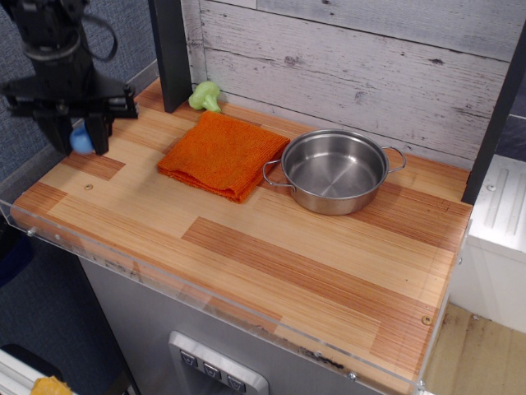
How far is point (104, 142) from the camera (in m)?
0.42
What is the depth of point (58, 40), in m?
0.34
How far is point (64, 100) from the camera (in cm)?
37.9
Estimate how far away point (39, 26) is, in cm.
33.0
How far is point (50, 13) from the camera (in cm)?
32.1
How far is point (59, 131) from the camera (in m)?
0.41
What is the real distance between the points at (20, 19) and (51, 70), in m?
0.04
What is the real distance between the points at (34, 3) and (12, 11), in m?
0.02
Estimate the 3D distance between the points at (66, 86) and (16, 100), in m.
0.06
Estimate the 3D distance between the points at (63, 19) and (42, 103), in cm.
8.1
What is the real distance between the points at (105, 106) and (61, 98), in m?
0.03
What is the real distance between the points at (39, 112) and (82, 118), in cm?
3.2
